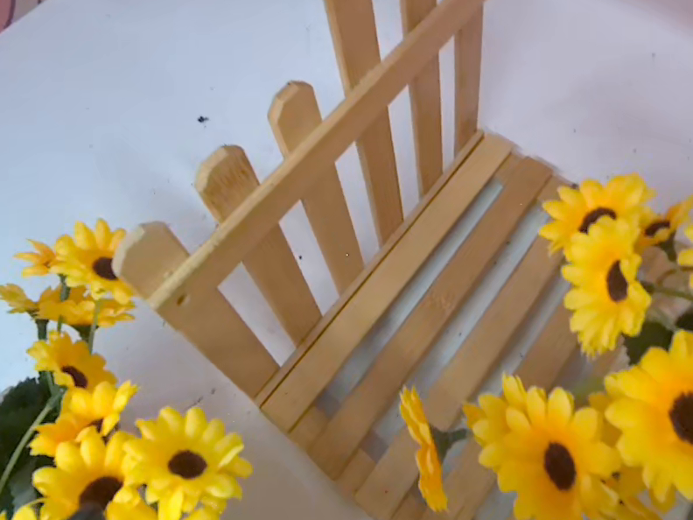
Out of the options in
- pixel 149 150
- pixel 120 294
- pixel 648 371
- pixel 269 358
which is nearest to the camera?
pixel 648 371

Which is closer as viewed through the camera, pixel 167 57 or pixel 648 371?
pixel 648 371

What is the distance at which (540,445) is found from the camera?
0.557 feet

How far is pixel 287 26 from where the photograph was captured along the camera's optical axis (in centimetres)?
48.2

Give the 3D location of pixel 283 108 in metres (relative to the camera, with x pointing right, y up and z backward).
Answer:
(-0.023, 0.053, -0.216)

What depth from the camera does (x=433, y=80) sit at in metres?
0.297

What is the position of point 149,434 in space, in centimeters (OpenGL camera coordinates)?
(-5.9, -4.8, -19.1)

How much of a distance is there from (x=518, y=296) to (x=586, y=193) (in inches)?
4.85

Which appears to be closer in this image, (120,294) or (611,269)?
(611,269)

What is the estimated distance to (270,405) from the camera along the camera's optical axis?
1.065 ft

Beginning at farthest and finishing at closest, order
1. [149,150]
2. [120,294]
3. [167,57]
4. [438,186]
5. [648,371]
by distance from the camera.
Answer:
[167,57], [149,150], [438,186], [120,294], [648,371]

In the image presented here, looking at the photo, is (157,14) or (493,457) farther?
(157,14)

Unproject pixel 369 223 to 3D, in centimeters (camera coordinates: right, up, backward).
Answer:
(1.7, 2.4, -38.6)

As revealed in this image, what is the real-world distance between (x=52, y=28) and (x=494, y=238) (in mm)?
431

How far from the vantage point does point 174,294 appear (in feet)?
0.720

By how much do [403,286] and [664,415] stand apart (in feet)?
0.658

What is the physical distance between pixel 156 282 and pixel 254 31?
326mm

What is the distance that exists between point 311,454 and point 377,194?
5.06 inches

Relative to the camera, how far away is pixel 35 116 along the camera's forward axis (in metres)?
0.484

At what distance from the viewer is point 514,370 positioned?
31.5 cm

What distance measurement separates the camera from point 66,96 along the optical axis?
0.488 meters

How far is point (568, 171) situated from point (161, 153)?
0.958ft

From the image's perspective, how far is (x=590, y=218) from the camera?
0.209 meters
